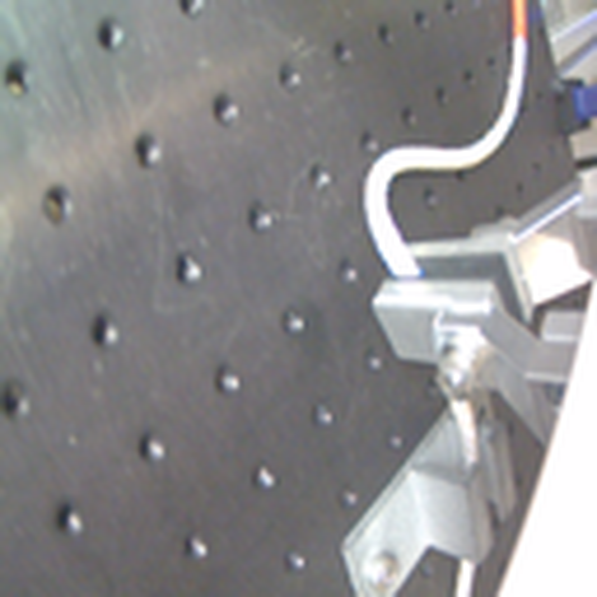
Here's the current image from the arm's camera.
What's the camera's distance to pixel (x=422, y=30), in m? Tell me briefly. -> From the lens, pixel (x=422, y=30) is about 0.187 metres away.
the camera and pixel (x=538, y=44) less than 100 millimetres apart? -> No.
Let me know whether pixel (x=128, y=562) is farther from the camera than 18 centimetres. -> No.
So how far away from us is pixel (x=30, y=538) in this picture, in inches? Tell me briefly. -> The estimated depth of pixel (x=30, y=538) from the camera is 4.0 inches.
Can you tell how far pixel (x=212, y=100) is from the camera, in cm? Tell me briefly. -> The camera is separated from pixel (x=212, y=100) by 13.0 centimetres.
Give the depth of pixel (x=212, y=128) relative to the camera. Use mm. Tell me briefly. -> Along the camera's viewing axis, pixel (x=212, y=128) is 130 millimetres out.
